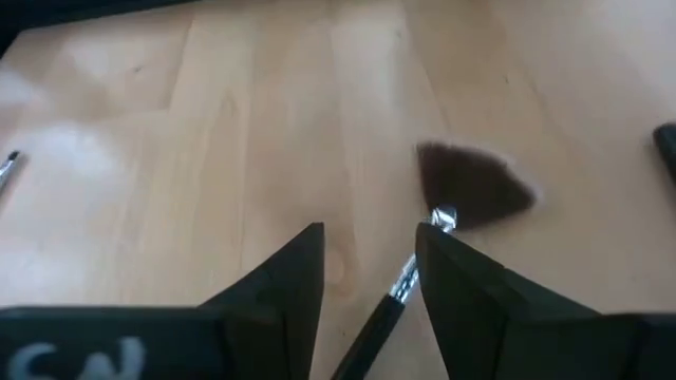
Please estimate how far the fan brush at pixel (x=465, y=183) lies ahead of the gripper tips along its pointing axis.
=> I'd say 35 mm.
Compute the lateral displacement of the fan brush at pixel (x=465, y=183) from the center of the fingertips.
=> Probably 42 mm to the right.
